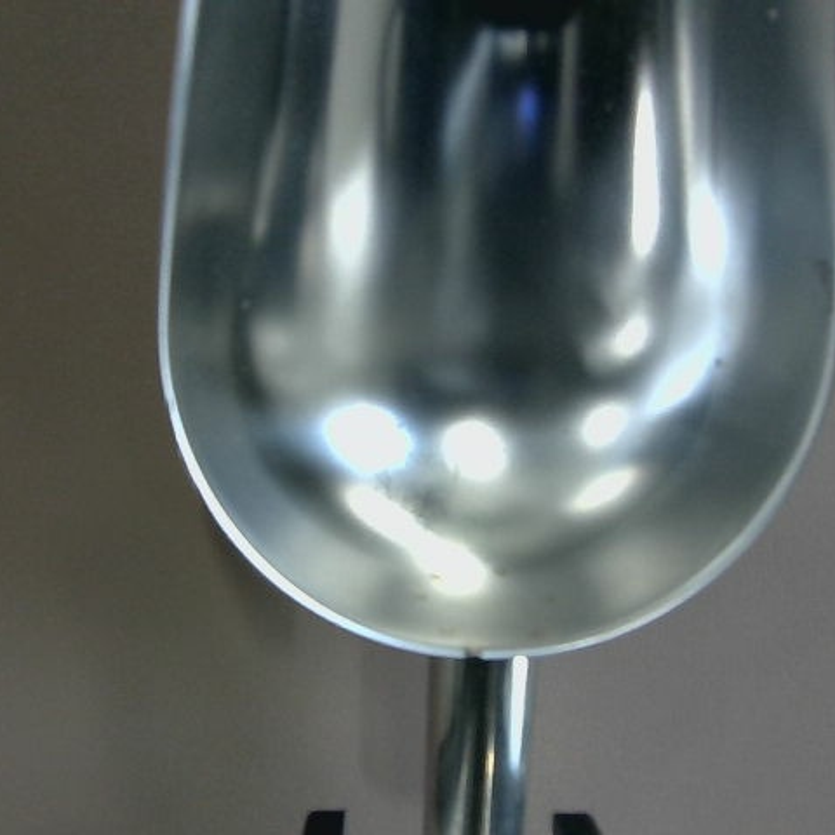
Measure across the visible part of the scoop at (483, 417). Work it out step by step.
Physical span ≈ 10.5 cm
Edge pixels: (173, 417), (818, 417)
Span in pixels = 818 - 173 = 645 px
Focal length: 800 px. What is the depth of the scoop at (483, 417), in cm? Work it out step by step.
Distance = focal length * physical span / span in pixels = 800 * 10.5 / 645 = 13.0 cm
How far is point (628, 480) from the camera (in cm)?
12.8
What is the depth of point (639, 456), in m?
0.128
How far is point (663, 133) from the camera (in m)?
0.125
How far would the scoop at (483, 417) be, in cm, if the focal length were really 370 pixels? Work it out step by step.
Distance = focal length * physical span / span in pixels = 370 * 10.5 / 645 = 6.0 cm
